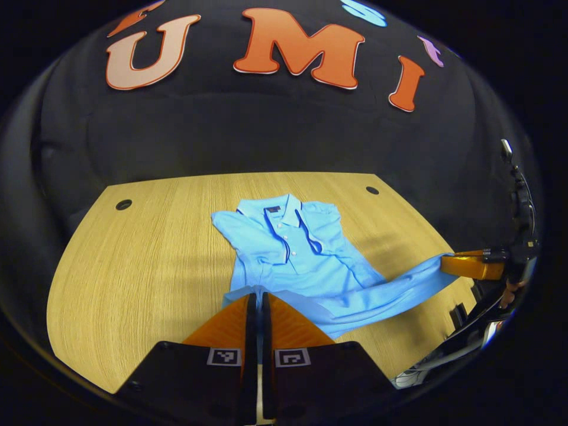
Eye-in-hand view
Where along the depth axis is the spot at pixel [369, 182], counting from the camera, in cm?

76.0 cm

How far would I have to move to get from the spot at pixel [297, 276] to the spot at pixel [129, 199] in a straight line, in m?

0.571 m

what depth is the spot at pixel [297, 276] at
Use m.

0.343 m

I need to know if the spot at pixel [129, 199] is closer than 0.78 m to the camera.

yes

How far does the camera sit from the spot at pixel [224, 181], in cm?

61.6 cm

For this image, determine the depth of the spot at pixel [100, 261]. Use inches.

10.4 in

